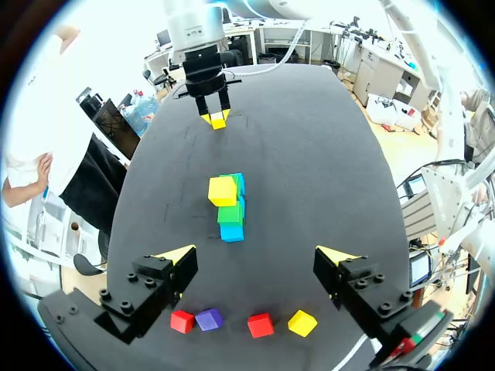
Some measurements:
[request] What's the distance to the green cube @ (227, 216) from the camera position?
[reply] ~21.8 cm
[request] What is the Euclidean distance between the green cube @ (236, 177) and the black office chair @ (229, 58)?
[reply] ~166.0 cm
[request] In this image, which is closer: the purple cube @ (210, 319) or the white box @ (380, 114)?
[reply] The purple cube
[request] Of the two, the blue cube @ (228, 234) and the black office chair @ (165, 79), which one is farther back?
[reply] The black office chair
